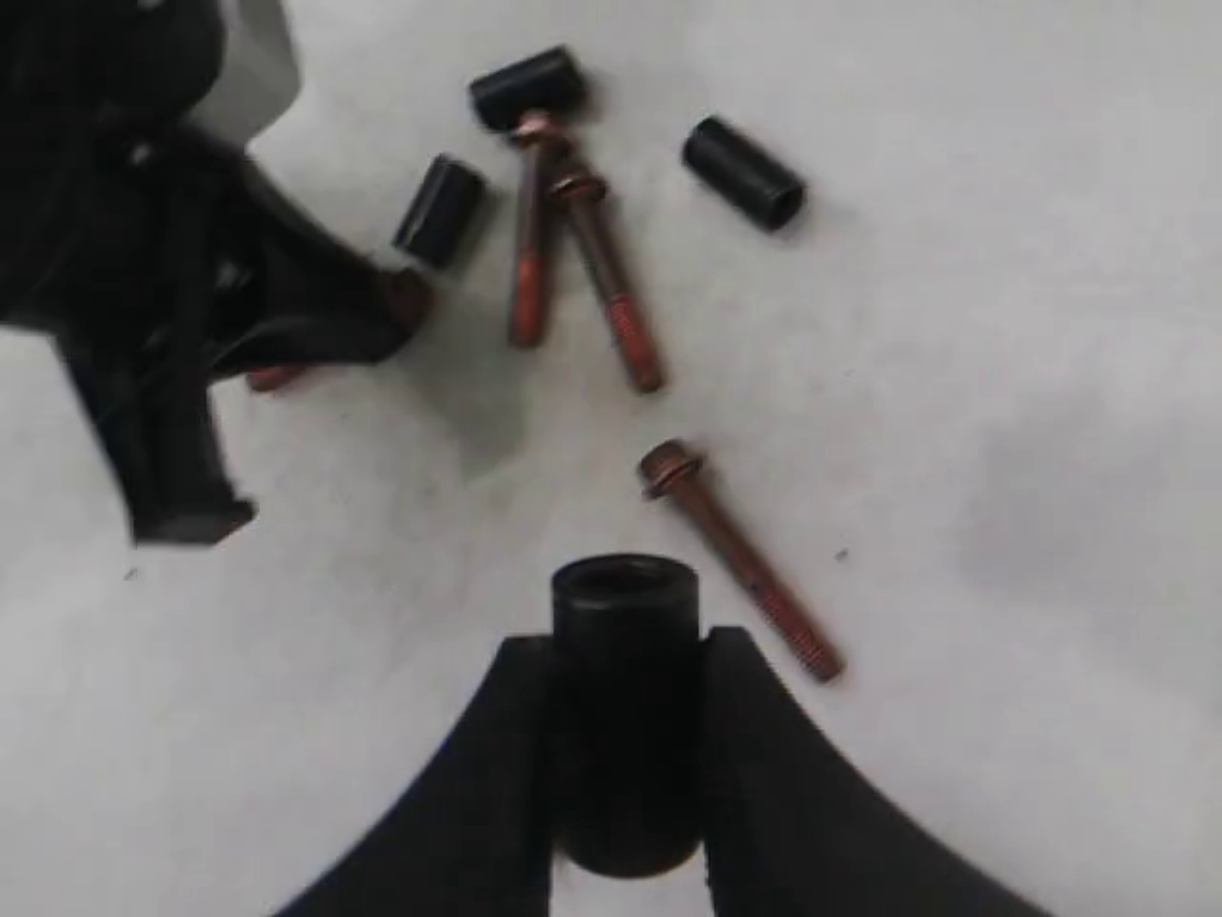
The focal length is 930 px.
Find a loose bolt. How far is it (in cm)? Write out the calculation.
Location: (736, 558)
Endpoints: (653, 451), (841, 659)
Size in pixels = √((841 − 653)² + (659 − 451)²) = 280 px
Actual size ≈ 7.1 cm
Depth = focal length × actual size / size in pixels = 930 × 7.1 / 280 = 23.6 cm
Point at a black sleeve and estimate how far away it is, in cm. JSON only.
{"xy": [625, 598], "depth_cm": 10.6}
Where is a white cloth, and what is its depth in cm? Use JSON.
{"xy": [1032, 251], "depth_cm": 24.3}
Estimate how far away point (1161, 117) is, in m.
0.240
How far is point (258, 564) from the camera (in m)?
0.298
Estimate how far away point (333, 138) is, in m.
0.320
